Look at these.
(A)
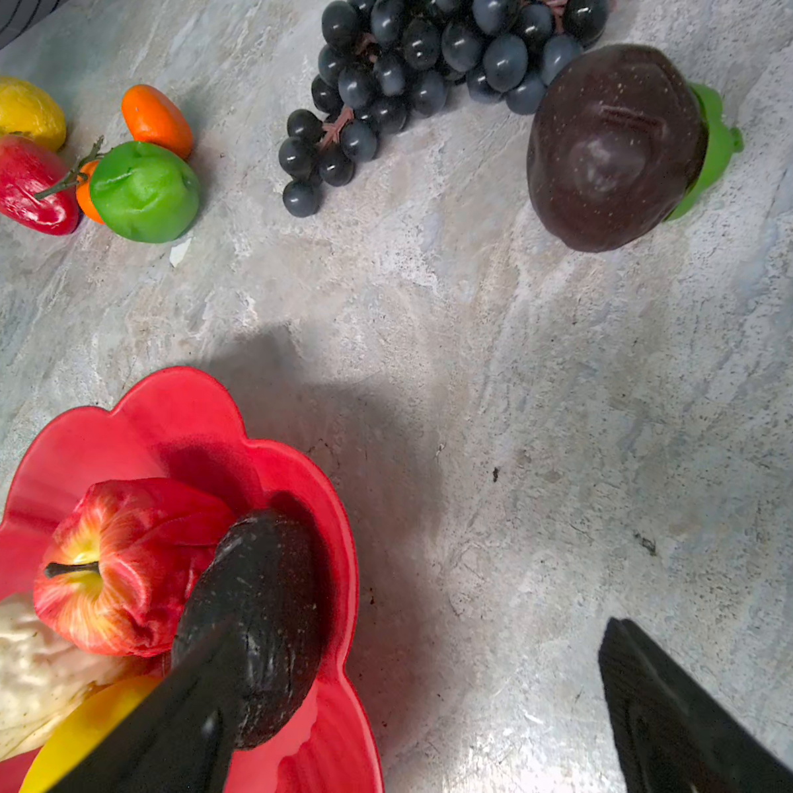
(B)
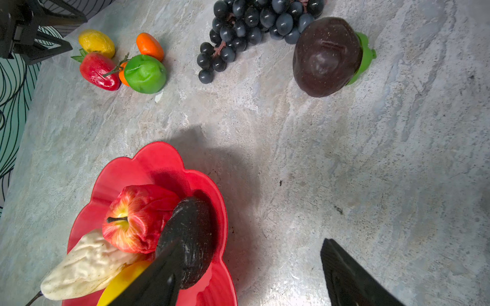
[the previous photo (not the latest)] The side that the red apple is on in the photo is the left.
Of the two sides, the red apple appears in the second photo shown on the left.
